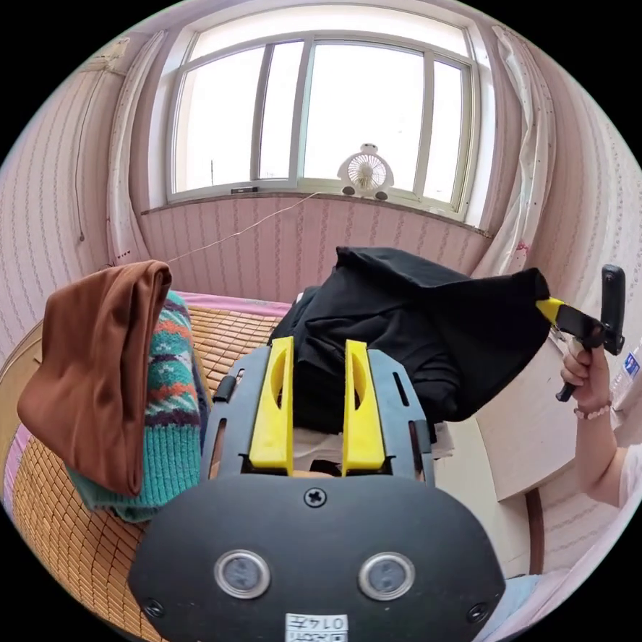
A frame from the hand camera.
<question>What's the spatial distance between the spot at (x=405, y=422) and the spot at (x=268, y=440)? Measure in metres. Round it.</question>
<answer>Roughly 0.05 metres.</answer>
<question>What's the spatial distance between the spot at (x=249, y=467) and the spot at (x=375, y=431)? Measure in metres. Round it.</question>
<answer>Roughly 0.05 metres.</answer>
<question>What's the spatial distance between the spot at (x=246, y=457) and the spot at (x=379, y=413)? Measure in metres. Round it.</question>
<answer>Roughly 0.05 metres.</answer>
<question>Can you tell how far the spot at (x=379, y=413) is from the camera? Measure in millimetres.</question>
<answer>Close to 73 millimetres.</answer>
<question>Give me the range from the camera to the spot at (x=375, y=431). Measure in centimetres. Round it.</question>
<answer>Roughly 7 centimetres.</answer>
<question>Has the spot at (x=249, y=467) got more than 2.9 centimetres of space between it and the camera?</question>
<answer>yep</answer>
